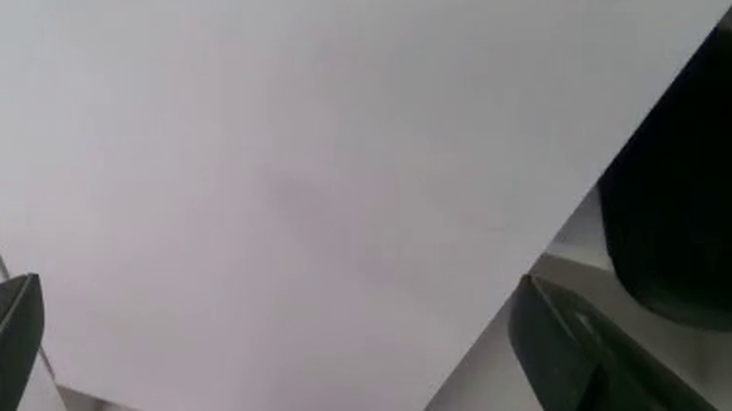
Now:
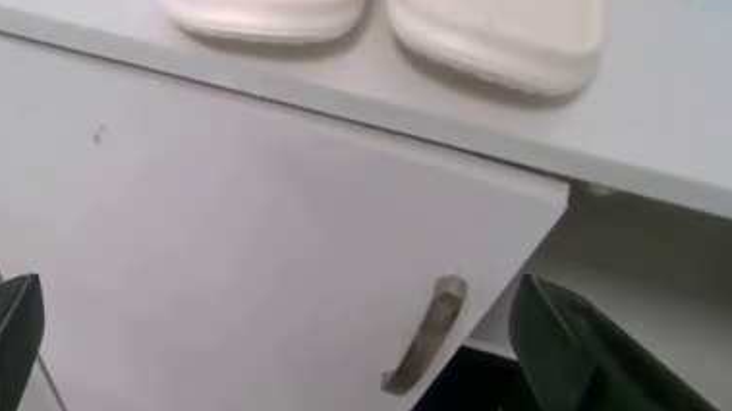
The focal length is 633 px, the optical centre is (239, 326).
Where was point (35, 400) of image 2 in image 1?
out of view
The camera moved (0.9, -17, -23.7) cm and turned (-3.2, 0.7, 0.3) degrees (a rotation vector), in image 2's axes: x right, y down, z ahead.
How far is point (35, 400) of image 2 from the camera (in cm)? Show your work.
In image 1: out of view, so can't triangulate
Estimated depth ≈ 89.7 cm
